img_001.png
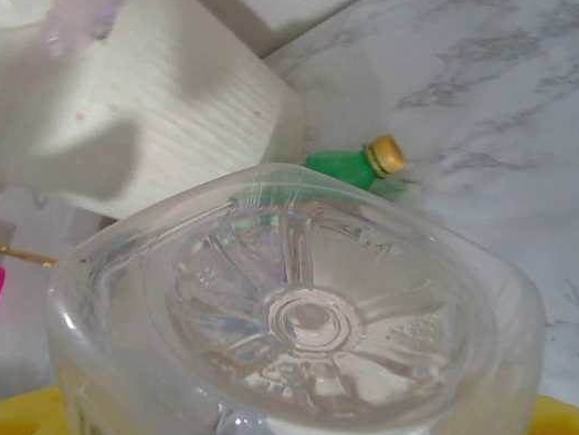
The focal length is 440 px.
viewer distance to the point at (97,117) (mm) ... 321
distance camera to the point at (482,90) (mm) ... 345
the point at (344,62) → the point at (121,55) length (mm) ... 248
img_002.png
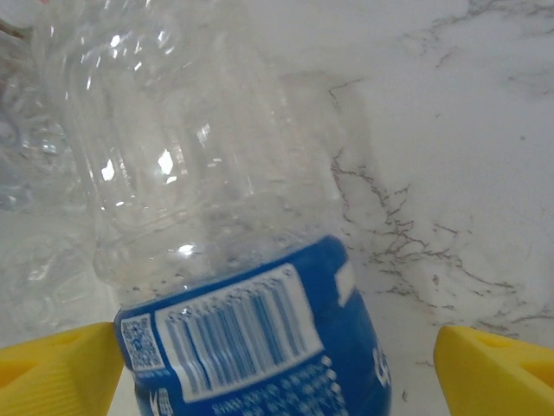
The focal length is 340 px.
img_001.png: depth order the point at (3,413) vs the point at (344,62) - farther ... point at (344,62)
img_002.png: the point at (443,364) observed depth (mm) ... 90
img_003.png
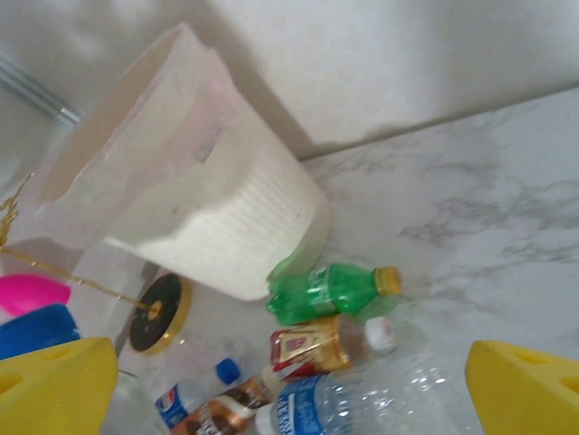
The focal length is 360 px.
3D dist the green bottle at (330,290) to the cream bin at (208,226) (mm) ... 148
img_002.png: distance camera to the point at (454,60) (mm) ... 126
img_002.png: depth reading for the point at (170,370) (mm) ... 65
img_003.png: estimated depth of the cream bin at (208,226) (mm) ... 380
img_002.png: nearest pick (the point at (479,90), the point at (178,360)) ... point at (178,360)
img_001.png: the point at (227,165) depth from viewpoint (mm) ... 406
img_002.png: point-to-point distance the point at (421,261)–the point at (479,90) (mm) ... 66
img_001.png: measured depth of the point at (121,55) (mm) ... 314
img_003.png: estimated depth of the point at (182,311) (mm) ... 621
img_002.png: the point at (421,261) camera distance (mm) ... 120
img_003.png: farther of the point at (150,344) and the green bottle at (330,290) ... point at (150,344)
